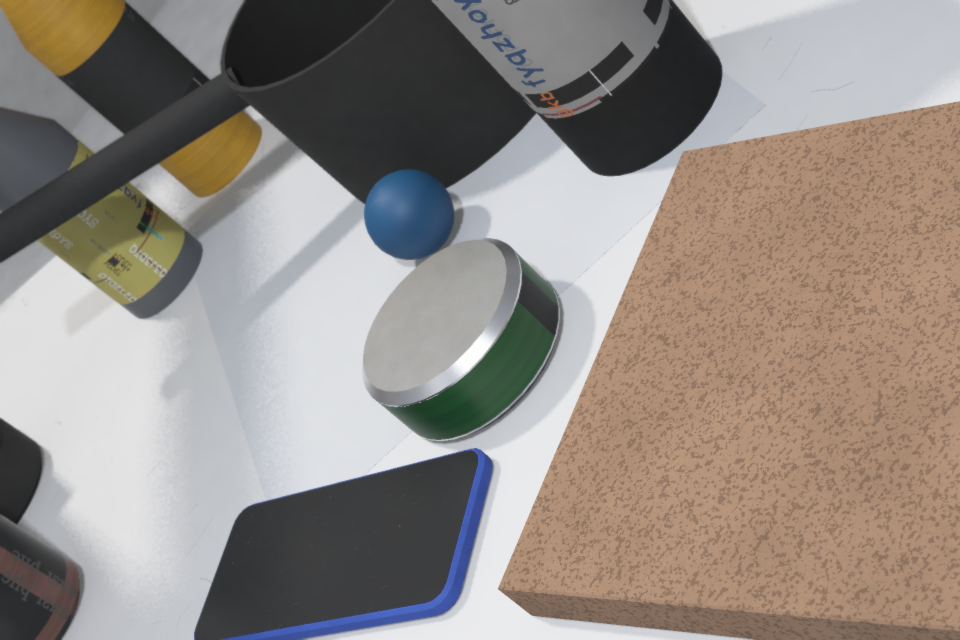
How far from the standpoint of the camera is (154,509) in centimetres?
76.8

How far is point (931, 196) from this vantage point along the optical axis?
1.686 feet

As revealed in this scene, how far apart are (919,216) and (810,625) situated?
14.6 cm

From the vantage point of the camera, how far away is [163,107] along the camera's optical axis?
3.000 feet

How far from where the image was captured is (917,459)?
452mm

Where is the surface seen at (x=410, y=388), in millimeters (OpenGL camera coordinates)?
(-28, -27, -619)

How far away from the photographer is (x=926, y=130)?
535 mm

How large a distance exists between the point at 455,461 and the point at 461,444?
0.064ft

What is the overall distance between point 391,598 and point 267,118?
0.945ft

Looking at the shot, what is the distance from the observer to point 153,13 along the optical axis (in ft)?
12.759

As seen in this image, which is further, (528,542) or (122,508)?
(122,508)

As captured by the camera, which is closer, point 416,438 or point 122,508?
point 416,438

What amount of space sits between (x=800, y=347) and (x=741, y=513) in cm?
6.3

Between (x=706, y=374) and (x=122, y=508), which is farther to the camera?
(x=122, y=508)

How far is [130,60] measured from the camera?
35.33 inches

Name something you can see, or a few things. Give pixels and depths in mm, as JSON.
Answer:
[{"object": "phone", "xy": [350, 553], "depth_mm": 626}, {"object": "can", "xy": [461, 339], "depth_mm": 617}]

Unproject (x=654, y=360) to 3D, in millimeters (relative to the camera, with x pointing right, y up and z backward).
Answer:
(63, -15, -555)

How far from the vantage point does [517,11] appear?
616mm
